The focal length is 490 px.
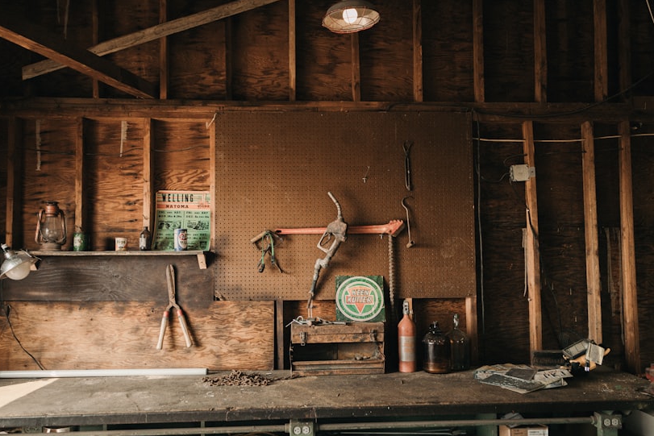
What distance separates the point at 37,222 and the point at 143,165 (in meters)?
0.74

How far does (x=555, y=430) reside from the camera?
115 inches

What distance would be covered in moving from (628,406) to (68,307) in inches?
126

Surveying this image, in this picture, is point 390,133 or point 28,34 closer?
point 28,34

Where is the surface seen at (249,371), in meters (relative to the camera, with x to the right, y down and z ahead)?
(-0.47, 0.94, 3.00)

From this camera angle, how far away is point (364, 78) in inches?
129

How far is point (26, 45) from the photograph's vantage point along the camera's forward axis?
2.41m

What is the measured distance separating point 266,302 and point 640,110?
9.07 feet

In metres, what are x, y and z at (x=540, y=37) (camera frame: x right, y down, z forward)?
(1.42, -1.20, 3.28)

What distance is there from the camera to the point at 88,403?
7.91ft

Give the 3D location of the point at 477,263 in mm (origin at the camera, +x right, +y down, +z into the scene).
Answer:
(993, 303, 3213)

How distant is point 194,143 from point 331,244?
1.11 m

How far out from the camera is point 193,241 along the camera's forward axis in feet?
10.4

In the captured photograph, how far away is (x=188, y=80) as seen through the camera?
324cm

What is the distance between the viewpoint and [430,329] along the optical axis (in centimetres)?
301

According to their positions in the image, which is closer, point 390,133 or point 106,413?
point 106,413

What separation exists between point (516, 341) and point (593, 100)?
5.60ft

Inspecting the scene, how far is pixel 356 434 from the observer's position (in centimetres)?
274

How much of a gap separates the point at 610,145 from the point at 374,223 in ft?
5.56

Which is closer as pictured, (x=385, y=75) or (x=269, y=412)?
(x=269, y=412)

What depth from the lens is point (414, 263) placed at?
3.14m
